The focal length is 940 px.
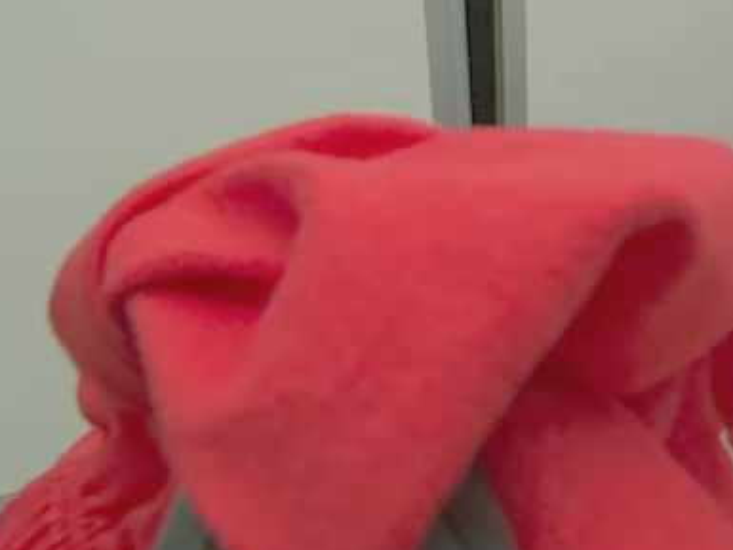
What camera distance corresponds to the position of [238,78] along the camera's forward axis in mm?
693

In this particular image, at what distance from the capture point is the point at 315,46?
69.1cm

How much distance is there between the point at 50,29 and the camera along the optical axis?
65.7 cm

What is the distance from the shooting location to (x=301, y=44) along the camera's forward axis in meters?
0.690

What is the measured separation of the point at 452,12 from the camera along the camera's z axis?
0.697 m

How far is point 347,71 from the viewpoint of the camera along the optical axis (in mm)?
703

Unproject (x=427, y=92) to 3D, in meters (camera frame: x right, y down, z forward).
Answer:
(0.046, -0.141, 0.720)

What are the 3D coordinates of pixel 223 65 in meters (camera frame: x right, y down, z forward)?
(-0.107, -0.156, 0.687)

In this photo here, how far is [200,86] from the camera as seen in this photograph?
69.1cm

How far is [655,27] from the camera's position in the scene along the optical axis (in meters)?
0.724

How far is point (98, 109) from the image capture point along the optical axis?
68.7cm
